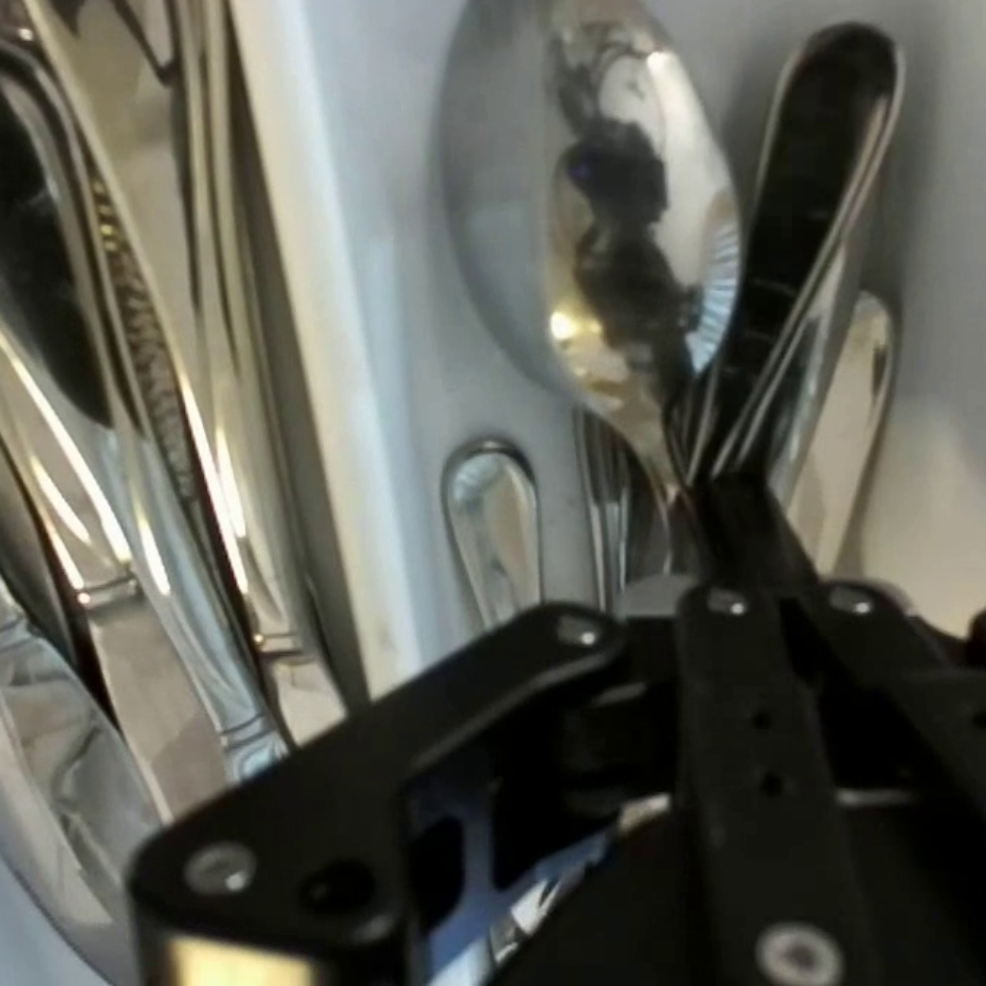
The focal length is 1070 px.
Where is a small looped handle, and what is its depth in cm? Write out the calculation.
Position in the image: (495, 525)
Opposite edges: (452, 536), (539, 527)
Size in the image = sqrt((539 - 452)^2 + (536 - 527)^2) = 87 px
Real size: about 1.5 cm
Depth = focal length * real size / size in the image = 1070 * 1.5 / 87 = 18.4 cm
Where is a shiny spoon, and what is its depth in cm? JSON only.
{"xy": [607, 184], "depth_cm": 14.0}
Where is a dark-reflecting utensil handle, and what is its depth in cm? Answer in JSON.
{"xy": [824, 124], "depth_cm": 14.2}
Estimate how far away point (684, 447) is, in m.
0.16
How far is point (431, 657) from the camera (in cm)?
16.1
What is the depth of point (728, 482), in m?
0.16
